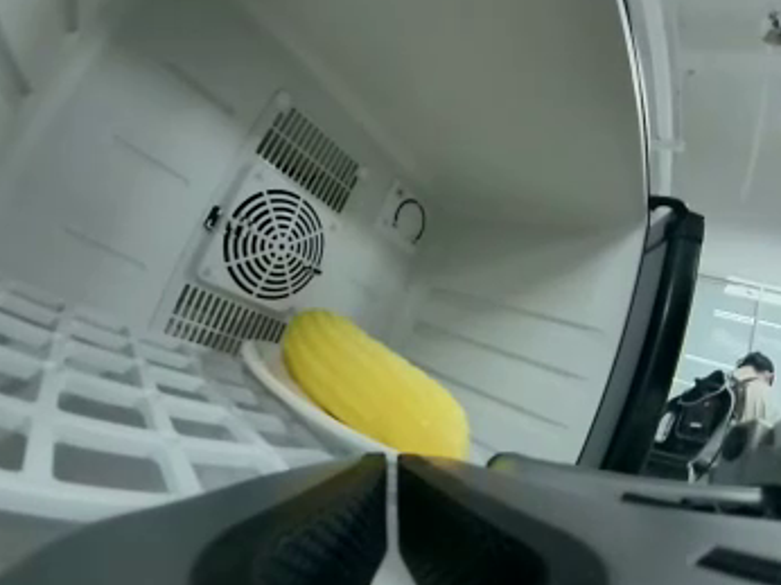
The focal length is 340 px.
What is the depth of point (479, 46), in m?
0.170
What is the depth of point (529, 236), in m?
0.317
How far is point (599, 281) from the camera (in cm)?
26.7
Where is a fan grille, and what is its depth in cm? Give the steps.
Location: (274, 242)
Endpoints: (274, 190), (274, 299)
Size in the image = 299 - 190 = 109 px
Physical size ≈ 8.0 cm
Depth = focal length * physical size / size in the image = 340 * 8.0 / 109 = 25.0 cm
